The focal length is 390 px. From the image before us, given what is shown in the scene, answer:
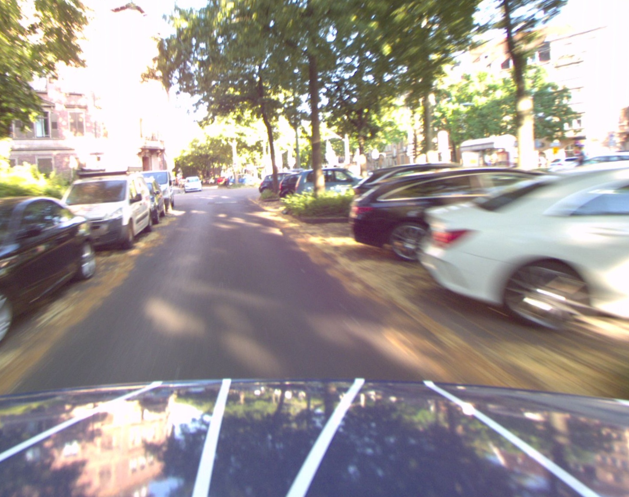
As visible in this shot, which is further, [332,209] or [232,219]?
[232,219]

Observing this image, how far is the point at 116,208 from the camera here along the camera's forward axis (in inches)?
316

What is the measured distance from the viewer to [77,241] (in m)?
5.36

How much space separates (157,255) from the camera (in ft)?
27.0

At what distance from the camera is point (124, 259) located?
779 centimetres

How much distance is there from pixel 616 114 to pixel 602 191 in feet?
242

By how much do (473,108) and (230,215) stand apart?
5348 cm

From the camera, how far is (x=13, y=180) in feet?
33.6

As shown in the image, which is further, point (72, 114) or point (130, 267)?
point (72, 114)

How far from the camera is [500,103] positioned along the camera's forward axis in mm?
54546

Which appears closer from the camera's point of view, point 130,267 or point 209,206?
point 130,267

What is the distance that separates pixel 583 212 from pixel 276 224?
29.0 ft

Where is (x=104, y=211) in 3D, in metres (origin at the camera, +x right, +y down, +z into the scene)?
(-4.56, -0.73, 7.78)

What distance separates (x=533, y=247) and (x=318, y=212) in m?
8.28

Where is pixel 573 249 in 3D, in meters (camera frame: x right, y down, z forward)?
(2.07, -0.04, 3.88)

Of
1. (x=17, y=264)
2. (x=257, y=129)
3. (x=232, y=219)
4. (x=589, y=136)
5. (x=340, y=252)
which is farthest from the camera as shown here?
(x=589, y=136)

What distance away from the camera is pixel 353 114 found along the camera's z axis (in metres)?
22.0

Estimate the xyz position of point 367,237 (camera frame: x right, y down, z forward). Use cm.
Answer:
(79, -20, 699)

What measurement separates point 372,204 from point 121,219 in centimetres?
512

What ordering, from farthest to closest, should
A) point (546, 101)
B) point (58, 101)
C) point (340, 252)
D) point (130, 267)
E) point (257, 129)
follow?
point (546, 101) → point (257, 129) → point (58, 101) → point (340, 252) → point (130, 267)

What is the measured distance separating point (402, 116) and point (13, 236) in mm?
54104

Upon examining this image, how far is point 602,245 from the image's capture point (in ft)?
12.6

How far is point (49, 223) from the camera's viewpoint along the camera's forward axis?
4828 millimetres
